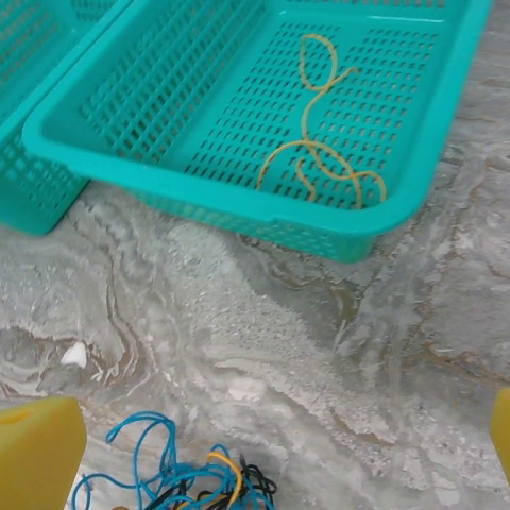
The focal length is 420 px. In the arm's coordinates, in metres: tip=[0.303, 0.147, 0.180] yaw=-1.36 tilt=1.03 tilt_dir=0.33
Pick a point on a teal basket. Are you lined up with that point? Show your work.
Teal basket: at (171, 112)
Spot straight below the gripper: (347, 477)
Gap right in the image ≈ -0.122 m
Gap up in the image ≈ 0.288 m
Image right, in the arm's axes = (cos(yaw), sin(yaw)) = (cos(-1.36), sin(-1.36)) = (0.209, -0.978)
Image up, in the arm's axes = (-sin(yaw), cos(yaw)) = (0.978, 0.209)
Move = gap right × image right + gap up × image up = -0.122 × (0.209, -0.978) + 0.288 × (0.978, 0.209) = (0.256, 0.180) m
Target = tip + move = (0.303, 0.147) + (0.256, 0.180) = (0.559, 0.327) m
Length of the move = √(0.256² + 0.180²) = 0.313 m
Lined up (within 0.02 m)? 0.313 ≥ 0.02, so no
